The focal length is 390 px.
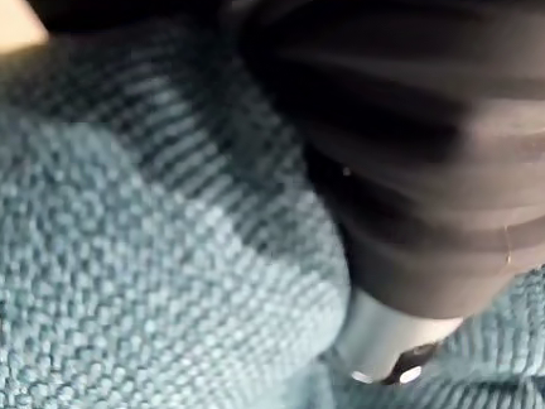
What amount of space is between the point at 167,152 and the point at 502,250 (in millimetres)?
55

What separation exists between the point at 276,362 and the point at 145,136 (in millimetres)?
46

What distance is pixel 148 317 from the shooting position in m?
0.061

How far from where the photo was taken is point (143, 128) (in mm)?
66

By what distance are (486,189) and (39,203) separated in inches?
2.59

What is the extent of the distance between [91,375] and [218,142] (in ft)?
0.143

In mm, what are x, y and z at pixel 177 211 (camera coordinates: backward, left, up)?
(-63, 15, -1)

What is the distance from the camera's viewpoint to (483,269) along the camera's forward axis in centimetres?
6.5

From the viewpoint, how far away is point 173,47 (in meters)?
0.074

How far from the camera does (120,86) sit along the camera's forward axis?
6.8 cm

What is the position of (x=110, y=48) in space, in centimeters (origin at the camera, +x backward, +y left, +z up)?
(-7.1, 2.9, 2.7)

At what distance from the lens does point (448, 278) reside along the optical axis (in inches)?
2.57

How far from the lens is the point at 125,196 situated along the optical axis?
6.2 centimetres

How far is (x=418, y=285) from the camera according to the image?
0.218 feet

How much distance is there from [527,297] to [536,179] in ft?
0.095

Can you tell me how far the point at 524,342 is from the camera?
3.04 inches

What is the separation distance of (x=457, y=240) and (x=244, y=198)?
34 millimetres

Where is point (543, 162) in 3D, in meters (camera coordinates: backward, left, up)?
(-0.058, -0.037, 0.005)
